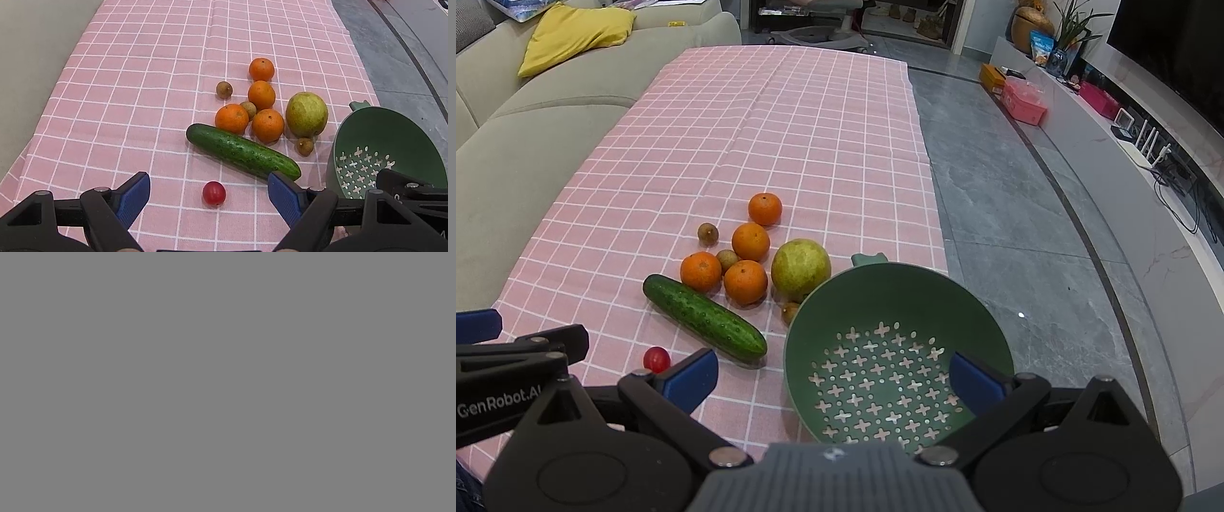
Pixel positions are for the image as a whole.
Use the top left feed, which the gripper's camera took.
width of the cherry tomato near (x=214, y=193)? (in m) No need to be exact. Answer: 0.03 m
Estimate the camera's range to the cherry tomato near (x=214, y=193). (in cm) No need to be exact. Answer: 31 cm
